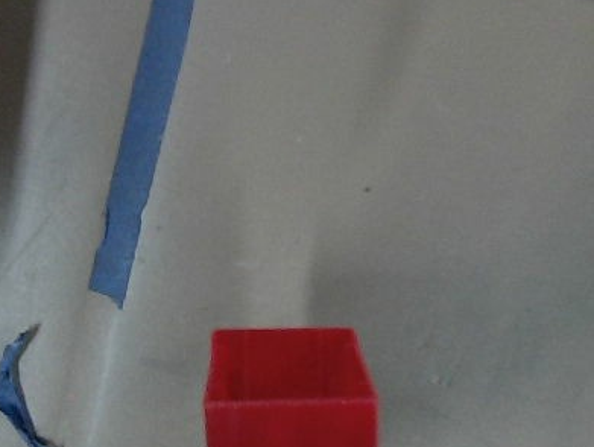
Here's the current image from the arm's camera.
Taking depth into account, the spot at (x=107, y=219) and the spot at (x=275, y=67) are 5.9 centimeters apart.
The distance between the lens and the spot at (x=275, y=67) is 17.8 centimeters.
The distance between the camera and the spot at (x=196, y=177) comes out to 18.3 centimeters.
As the crow flies, the spot at (x=222, y=303) to the spot at (x=151, y=184) is 3.7 centimeters.
